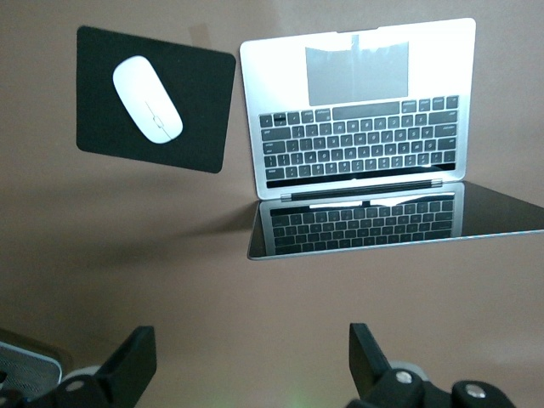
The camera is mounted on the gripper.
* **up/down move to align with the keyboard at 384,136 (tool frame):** Up by 13 centimeters.
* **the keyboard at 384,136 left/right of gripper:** Right.
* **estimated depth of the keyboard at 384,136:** 46 centimeters.
